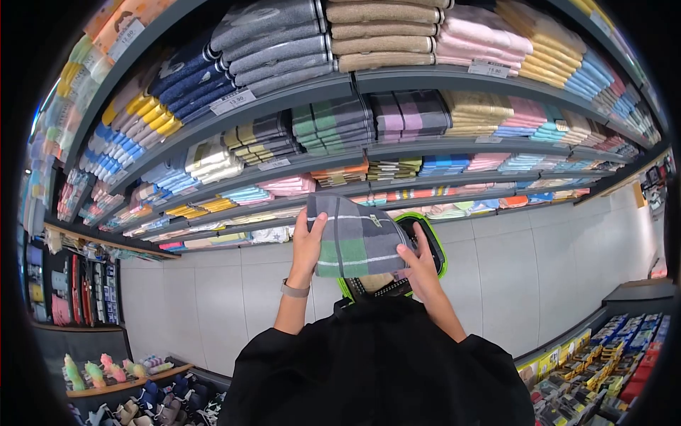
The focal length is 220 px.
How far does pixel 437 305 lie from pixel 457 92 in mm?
496

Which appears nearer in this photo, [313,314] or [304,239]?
[304,239]

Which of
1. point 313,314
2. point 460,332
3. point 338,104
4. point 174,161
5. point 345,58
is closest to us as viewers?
point 345,58

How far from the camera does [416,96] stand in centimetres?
49.8

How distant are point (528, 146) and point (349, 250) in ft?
2.544

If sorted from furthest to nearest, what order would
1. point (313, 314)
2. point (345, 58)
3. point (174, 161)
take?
point (313, 314)
point (174, 161)
point (345, 58)

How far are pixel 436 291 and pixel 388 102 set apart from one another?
475 millimetres

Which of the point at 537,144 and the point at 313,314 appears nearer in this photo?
the point at 537,144

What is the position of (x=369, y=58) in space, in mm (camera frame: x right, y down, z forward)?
(32, -291, 292)

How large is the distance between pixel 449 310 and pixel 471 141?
1.732ft

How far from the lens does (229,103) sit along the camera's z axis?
0.329m

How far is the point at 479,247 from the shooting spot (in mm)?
1391

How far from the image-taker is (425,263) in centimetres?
37.3

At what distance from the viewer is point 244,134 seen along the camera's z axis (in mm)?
465

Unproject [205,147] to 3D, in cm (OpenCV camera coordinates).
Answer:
(-45.7, -25.0, 53.4)

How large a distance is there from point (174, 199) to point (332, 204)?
2.432 feet

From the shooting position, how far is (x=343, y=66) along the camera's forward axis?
0.306 metres

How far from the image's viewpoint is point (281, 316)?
1.282ft

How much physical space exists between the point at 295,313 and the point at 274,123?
430 mm

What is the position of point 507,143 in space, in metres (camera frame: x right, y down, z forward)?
(0.537, -0.288, 0.563)

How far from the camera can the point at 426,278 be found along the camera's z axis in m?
0.364

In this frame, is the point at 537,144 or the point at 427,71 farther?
the point at 537,144

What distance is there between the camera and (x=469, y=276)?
53.91 inches
